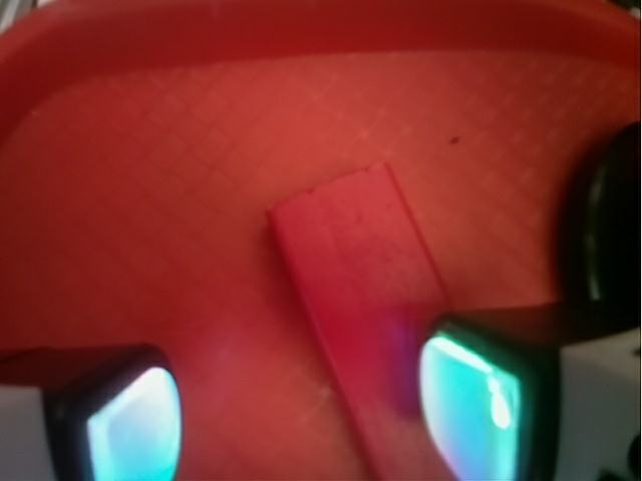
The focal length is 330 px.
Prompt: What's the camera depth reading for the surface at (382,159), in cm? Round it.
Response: 9 centimeters.

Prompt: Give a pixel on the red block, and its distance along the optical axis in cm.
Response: (361,291), 7 centimeters

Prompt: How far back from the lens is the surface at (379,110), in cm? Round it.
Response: 9 centimeters.

